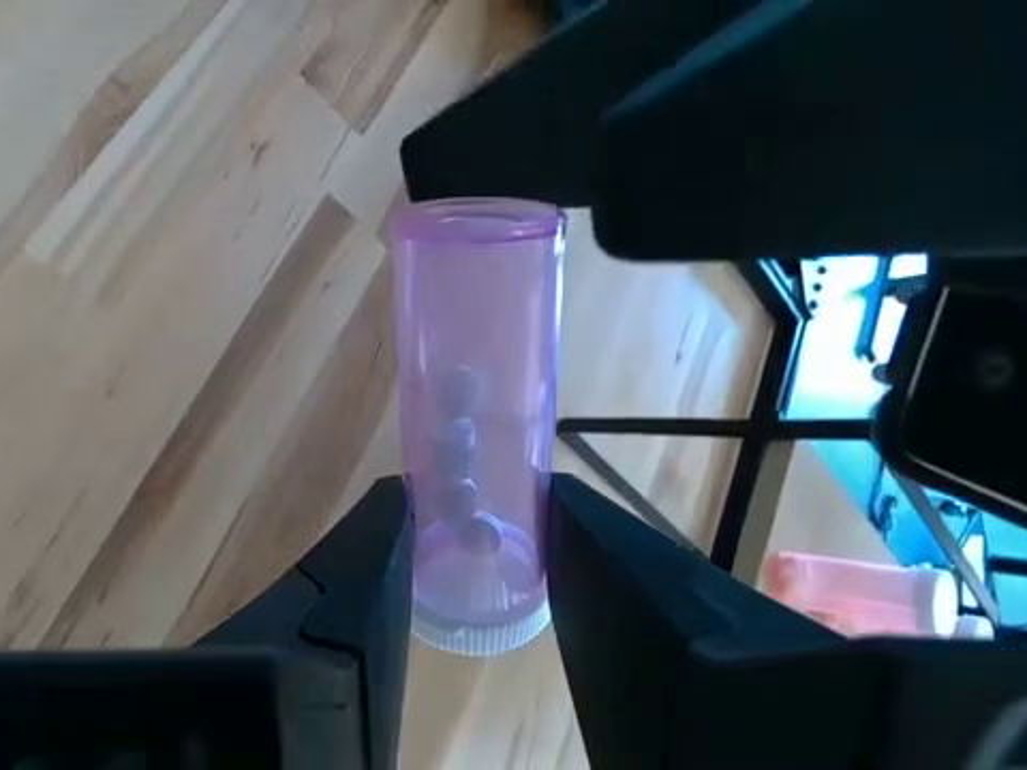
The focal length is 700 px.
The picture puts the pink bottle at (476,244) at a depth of 96mm.
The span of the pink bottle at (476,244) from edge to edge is 22mm.
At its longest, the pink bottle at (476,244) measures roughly 65mm.
